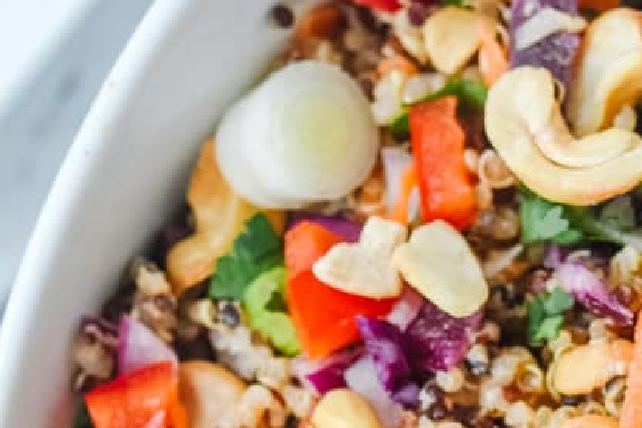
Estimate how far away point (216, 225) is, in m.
0.62
